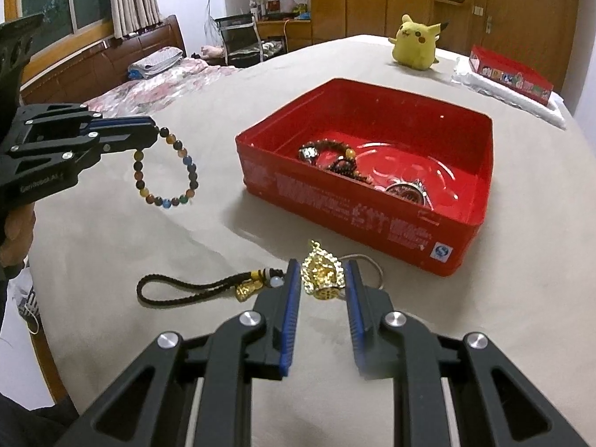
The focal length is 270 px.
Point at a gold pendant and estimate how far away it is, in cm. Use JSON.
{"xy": [322, 277], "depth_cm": 11.8}
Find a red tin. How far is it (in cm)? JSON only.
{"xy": [357, 201], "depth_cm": 21.9}
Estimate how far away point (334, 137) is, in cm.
38.9
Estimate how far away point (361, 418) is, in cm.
13.7
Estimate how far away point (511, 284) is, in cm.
20.4
